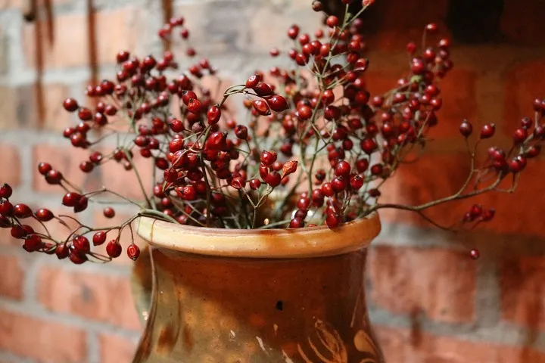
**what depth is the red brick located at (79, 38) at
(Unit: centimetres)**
155.3 cm

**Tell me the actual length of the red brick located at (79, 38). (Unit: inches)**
8.5 in

